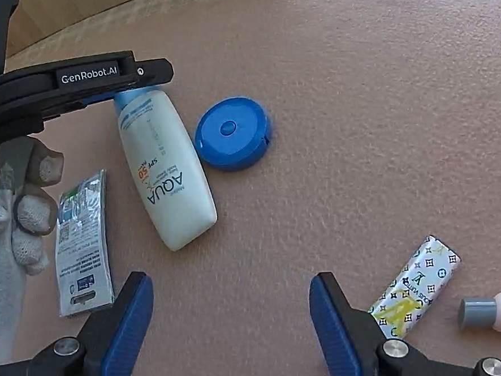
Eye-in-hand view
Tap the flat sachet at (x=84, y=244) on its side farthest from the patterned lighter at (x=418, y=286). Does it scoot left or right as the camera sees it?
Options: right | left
right
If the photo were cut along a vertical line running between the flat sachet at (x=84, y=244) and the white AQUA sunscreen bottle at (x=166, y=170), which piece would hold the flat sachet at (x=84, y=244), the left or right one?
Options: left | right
left
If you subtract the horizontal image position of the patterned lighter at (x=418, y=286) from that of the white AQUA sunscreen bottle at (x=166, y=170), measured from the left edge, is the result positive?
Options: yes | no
no
